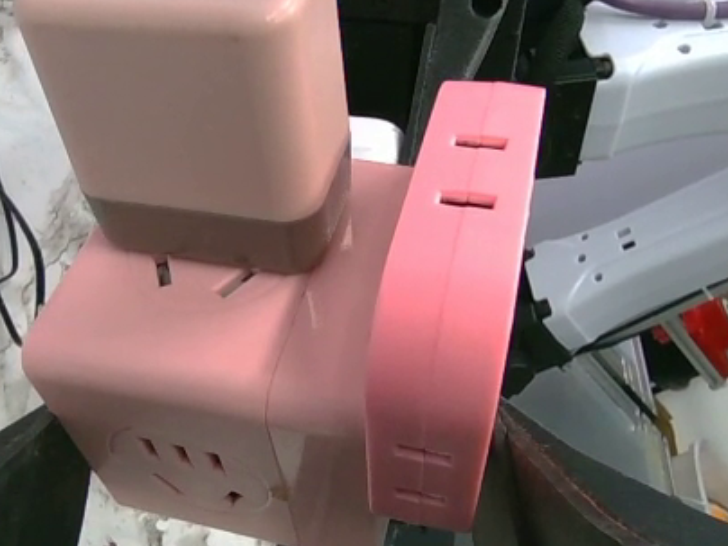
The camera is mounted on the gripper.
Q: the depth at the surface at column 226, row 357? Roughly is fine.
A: 11 cm.
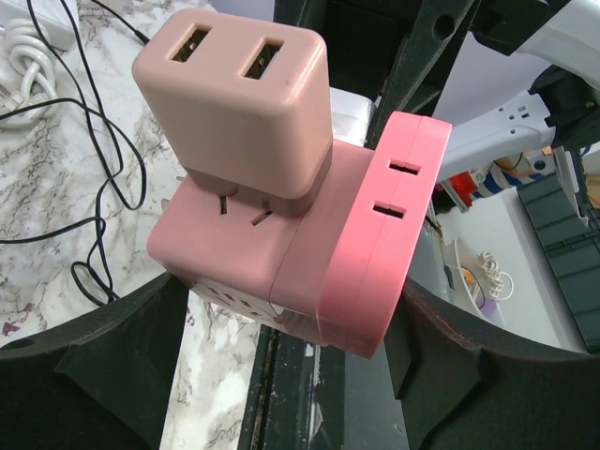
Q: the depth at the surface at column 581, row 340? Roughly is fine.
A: 204 cm.
